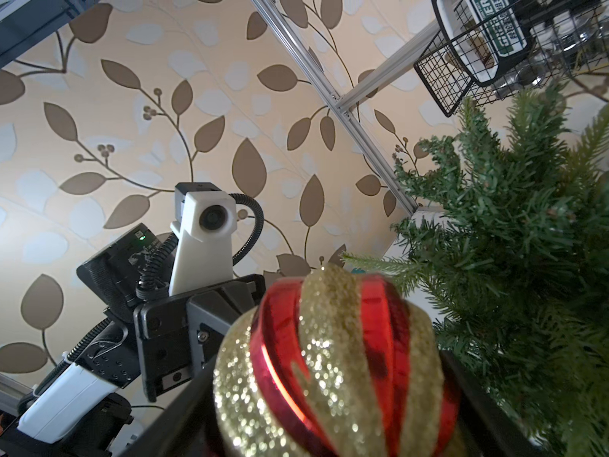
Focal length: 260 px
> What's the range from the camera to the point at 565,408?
0.128 m.
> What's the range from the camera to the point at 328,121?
0.813 m.
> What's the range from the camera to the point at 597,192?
0.118 m.
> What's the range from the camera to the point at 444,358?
0.075 m.
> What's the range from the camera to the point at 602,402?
0.114 m.
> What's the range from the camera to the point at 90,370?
0.283 m.
